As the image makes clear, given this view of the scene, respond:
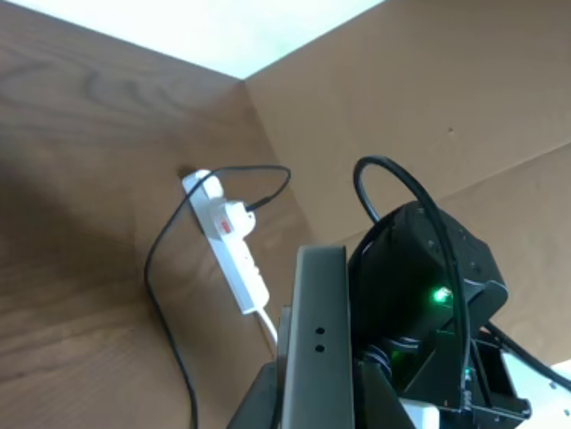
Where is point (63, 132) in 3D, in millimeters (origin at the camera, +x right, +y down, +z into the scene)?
(-226, -84, 534)

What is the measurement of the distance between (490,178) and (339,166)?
0.32m

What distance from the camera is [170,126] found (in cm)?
75.1

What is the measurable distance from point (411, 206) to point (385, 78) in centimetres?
82.2

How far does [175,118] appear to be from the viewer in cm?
77.6

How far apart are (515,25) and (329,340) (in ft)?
3.33

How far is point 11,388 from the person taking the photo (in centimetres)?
36.9

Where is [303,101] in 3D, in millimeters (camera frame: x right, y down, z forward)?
(43, -247, 1096)

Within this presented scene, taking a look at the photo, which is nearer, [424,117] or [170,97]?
[170,97]

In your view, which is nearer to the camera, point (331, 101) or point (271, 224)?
point (271, 224)

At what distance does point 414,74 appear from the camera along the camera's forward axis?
99.9 cm

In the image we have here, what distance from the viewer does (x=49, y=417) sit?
0.38 m

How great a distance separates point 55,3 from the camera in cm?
58.5

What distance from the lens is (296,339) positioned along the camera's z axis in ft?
0.28

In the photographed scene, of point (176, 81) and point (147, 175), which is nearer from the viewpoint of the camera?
point (147, 175)

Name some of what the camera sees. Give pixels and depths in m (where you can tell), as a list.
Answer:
- black cable [166, 319]
- socket [231, 244]: 0.710 m
- brown cardboard wall [528, 120]: 0.924 m

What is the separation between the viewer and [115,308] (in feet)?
1.62

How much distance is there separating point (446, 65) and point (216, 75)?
462 millimetres
